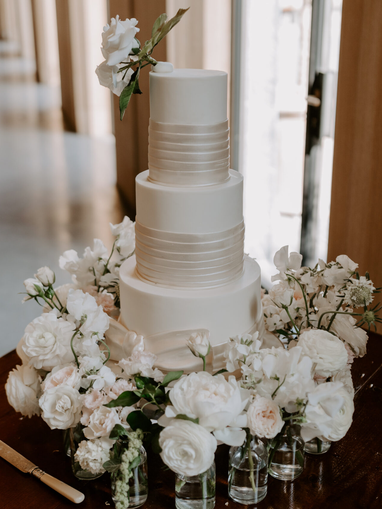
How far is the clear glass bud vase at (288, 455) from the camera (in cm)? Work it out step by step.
Edge pixels: (287, 423), (286, 480)
True size ≈ 10.4 cm
Size in the image = √((287 - 286)² + (480 - 423)²) = 57 px
Focal length ≈ 620 px
Distance from the camera = focal length × true size / size in the image = 620 × 10.4 / 57 = 113.1 cm
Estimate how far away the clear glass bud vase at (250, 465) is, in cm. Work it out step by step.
Edge pixels: (249, 433), (247, 504)
True size ≈ 12.3 cm
Size in the image = √((249 - 247)² + (504 - 433)²) = 71 px
Distance from the camera = focal length × true size / size in the image = 620 × 12.3 / 71 = 107.4 cm
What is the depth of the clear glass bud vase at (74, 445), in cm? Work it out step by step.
Edge pixels: (69, 428), (91, 479)
True size ≈ 10.3 cm
Size in the image = √((91 - 69)² + (479 - 428)²) = 56 px
Distance from the camera = focal length × true size / size in the image = 620 × 10.3 / 56 = 114.0 cm
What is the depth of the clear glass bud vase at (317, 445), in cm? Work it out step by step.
Edge pixels: (304, 445), (330, 445)
True size ≈ 5.1 cm
Size in the image = 330 - 304 = 26 px
Distance from the camera = focal length × true size / size in the image = 620 × 5.1 / 26 = 121.6 cm
